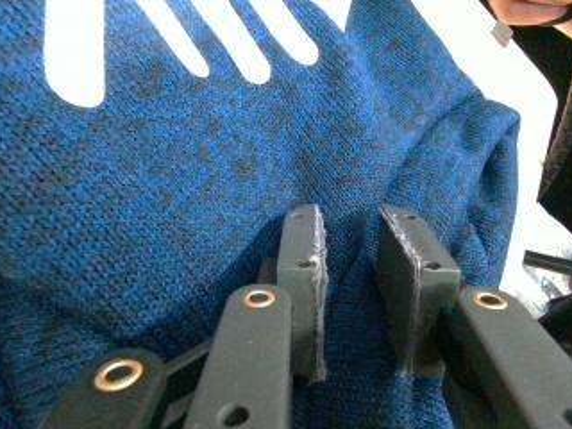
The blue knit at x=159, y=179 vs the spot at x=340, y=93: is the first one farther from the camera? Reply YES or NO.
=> NO
